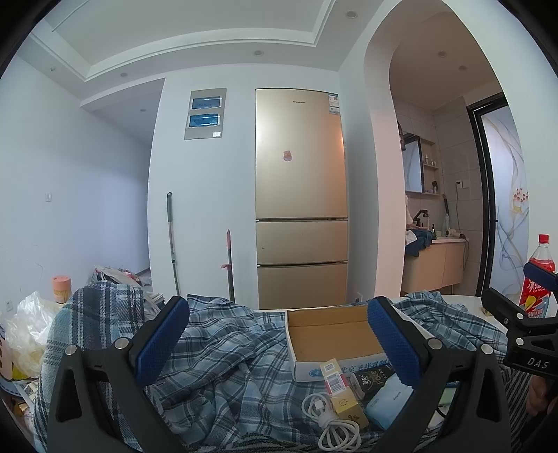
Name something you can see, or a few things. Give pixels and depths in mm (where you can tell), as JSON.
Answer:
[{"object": "fridge", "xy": [302, 195], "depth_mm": 1162}, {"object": "plaid shirt", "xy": [227, 352], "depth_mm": 294}, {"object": "cable", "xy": [331, 422]}]

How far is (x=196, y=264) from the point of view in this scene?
1633 mm

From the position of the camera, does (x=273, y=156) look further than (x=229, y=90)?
No

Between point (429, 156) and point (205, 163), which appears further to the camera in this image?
point (429, 156)

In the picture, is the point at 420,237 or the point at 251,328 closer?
the point at 251,328

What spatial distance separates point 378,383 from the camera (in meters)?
0.208

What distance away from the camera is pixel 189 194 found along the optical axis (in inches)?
62.64

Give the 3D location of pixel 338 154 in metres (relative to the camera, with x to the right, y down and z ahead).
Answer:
(0.352, -0.473, 1.168)

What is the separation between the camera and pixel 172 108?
1509 millimetres

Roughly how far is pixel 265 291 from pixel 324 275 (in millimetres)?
348

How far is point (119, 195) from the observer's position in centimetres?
258.1

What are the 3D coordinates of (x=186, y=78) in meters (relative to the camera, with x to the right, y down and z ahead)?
(-0.883, -1.486, 1.492)

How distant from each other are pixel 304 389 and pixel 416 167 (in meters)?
2.280

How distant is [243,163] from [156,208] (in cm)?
82.4

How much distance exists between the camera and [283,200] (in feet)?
3.790

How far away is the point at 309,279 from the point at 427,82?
217.6 cm

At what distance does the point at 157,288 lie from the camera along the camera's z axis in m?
1.611

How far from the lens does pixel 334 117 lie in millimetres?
1149
